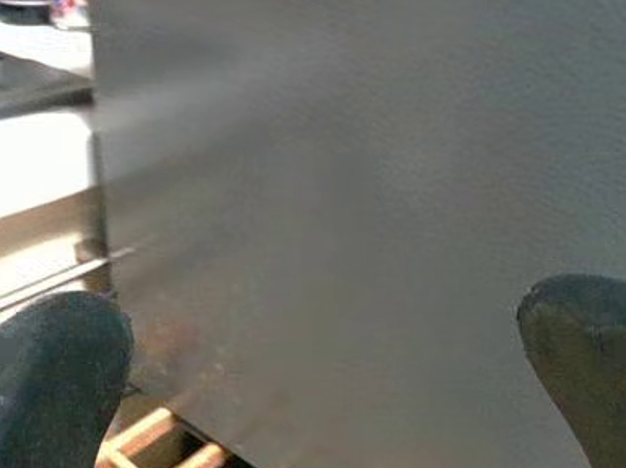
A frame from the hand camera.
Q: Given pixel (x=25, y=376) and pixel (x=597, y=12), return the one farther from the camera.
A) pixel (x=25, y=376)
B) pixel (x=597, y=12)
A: B
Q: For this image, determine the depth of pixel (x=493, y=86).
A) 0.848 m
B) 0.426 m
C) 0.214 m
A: C
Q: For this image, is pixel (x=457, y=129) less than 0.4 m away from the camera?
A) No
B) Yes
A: B
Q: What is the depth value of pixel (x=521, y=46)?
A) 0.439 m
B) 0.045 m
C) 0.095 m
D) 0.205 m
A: D
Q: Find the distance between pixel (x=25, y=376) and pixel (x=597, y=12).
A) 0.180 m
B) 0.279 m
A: A
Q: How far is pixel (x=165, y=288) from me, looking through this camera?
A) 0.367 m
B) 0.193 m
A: A
